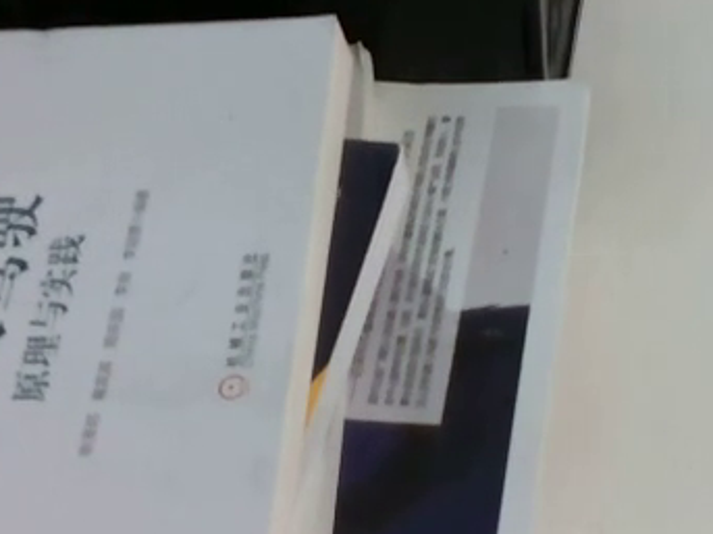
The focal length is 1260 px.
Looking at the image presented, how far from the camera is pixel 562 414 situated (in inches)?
14.63

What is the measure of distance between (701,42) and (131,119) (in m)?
0.21

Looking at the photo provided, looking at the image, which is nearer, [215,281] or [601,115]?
[215,281]

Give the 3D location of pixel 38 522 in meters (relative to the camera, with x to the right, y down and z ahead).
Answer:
(-0.069, 0.056, 0.278)

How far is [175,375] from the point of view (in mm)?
294

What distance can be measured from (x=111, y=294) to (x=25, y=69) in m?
0.08

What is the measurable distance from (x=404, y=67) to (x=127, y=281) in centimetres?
12.4

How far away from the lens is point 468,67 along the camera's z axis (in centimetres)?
38.6

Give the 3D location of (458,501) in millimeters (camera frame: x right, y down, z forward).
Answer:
(25, 59, 310)

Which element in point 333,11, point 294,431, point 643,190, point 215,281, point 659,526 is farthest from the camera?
point 643,190

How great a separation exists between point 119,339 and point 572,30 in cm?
22.1

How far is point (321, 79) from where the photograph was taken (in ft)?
1.12

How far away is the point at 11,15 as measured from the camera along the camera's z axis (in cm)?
40.7

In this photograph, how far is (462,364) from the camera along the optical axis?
0.33m

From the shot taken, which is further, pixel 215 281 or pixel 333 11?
pixel 333 11

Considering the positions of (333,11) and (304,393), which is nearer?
(304,393)

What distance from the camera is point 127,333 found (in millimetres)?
303

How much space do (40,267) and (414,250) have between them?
0.10m

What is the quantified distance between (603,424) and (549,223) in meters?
0.06

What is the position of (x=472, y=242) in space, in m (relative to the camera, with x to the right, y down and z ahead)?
(0.033, -0.007, 0.356)

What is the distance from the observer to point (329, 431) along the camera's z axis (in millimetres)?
315

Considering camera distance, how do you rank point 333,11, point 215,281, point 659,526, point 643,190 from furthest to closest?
point 643,190 > point 333,11 > point 659,526 > point 215,281

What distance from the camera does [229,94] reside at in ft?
1.13
